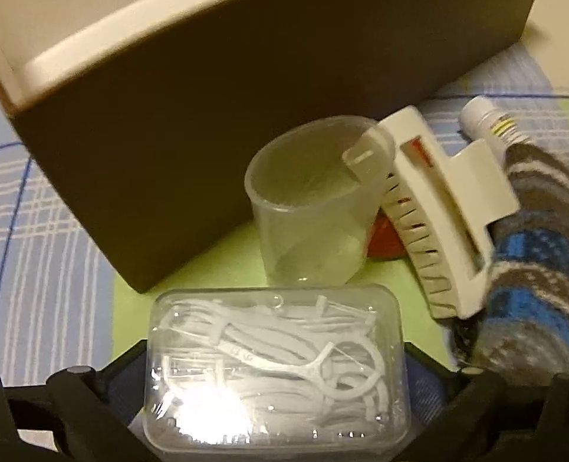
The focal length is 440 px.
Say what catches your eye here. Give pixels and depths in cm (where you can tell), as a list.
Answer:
- small white bottle (488, 118): 22.2 cm
- clear cup (317, 197)
- brown box (263, 62): 14.3 cm
- knitted sock (553, 244): 15.2 cm

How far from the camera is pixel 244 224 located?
21.5 cm

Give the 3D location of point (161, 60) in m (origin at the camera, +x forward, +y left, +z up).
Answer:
(0.115, 0.035, 0.049)

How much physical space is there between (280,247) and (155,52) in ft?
0.25

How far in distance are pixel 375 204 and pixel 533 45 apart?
261 mm

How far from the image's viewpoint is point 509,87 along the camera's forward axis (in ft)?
0.88

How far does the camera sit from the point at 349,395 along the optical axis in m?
0.12

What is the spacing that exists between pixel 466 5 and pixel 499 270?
5.85 inches

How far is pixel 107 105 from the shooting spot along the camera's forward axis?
11.3 centimetres

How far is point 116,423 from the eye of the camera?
0.239 feet

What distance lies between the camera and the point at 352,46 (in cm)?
16.9

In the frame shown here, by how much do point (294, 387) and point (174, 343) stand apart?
0.04 m

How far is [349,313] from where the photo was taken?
5.44 inches

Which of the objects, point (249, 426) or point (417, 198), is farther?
point (417, 198)

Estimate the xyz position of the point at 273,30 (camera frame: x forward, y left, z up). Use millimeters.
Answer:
(135, 4, 67)

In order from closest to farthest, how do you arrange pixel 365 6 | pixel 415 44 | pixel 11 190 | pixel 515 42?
pixel 365 6
pixel 415 44
pixel 11 190
pixel 515 42

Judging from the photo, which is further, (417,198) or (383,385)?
(417,198)

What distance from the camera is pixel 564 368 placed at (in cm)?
12.3
